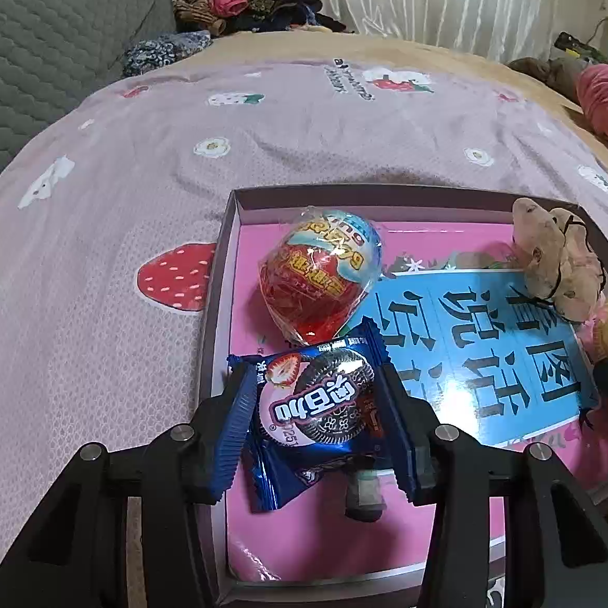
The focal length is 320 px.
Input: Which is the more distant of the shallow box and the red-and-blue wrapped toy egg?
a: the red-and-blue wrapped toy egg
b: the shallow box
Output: b: the shallow box
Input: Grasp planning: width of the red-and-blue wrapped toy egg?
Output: 5cm.
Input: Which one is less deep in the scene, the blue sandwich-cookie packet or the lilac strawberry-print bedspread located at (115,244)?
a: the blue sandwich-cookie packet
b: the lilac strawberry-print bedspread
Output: a: the blue sandwich-cookie packet
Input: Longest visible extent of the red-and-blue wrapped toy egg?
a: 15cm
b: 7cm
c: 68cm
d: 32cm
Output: b: 7cm
